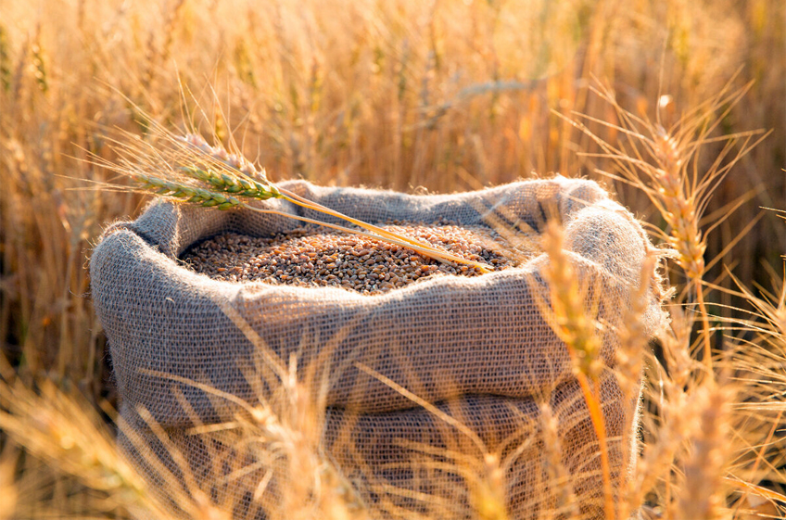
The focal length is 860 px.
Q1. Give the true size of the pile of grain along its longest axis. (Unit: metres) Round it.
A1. 0.27m.

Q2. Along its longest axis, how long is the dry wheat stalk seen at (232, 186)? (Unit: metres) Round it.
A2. 0.30m.

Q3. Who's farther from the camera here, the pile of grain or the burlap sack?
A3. The pile of grain.

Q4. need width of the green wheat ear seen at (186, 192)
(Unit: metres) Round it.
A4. 0.01m.

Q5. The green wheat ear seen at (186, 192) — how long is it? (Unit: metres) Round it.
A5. 0.08m.

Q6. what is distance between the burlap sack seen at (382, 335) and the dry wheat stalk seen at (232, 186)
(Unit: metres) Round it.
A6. 0.17m.

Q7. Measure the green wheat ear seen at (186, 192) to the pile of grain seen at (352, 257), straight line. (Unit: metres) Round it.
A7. 0.13m.

